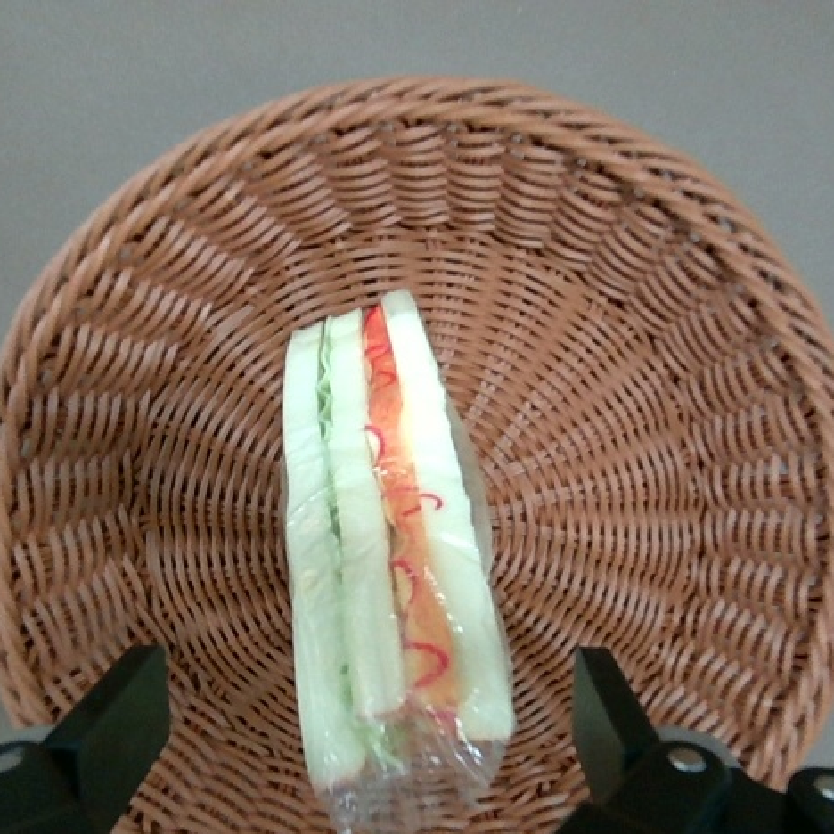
tip-to-basket at <672, 448> offset:
0.106 metres to the right, then 0.031 metres up, then 0.105 metres forward.
camera-to-sandwich at <387, 571> distance:
0.169 metres.
TCP correction for the sandwich at <387, 571>:
0.003 metres to the right, then 0.019 metres up.
